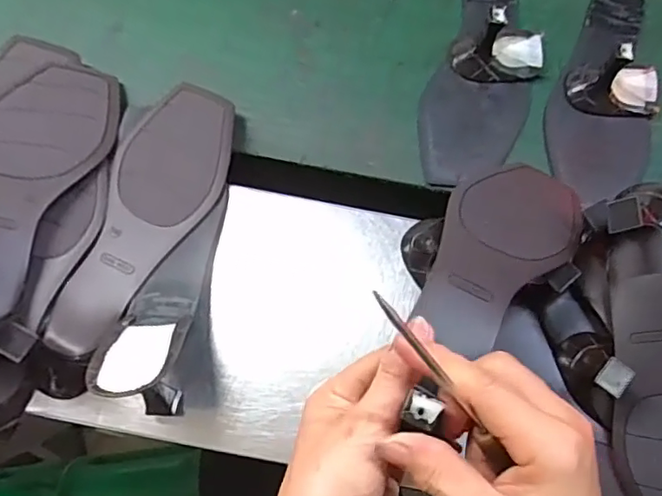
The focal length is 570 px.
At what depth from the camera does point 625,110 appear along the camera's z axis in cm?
46.4

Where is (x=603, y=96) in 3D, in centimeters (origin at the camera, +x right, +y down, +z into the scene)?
(22.9, -12.6, 46.5)

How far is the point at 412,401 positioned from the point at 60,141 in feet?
1.183

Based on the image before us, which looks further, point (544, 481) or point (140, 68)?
point (140, 68)

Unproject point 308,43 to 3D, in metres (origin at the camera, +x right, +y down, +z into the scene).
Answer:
(-0.013, -0.173, 0.543)

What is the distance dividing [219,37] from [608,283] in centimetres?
39.5

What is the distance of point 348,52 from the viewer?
53.5cm

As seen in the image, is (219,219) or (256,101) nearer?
(219,219)

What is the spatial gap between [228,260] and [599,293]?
27.7 centimetres

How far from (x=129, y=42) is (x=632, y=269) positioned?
45.8 centimetres

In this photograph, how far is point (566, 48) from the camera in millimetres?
502

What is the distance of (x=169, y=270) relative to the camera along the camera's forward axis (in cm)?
44.7

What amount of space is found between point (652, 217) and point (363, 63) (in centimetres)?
29.0

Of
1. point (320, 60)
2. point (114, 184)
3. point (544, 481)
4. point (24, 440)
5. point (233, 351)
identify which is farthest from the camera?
point (24, 440)

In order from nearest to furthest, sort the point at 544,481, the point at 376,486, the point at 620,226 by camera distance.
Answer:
the point at 544,481 < the point at 376,486 < the point at 620,226

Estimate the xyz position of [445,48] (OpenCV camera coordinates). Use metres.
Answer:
(0.105, -0.171, 0.520)

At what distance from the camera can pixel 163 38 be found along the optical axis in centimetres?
56.3

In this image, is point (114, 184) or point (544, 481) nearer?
point (544, 481)

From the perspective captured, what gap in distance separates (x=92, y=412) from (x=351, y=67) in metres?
0.347

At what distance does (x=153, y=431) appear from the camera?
423mm

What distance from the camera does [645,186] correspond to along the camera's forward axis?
14.21 inches

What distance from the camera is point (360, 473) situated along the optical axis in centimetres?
25.3

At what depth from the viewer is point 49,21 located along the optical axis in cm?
58.0
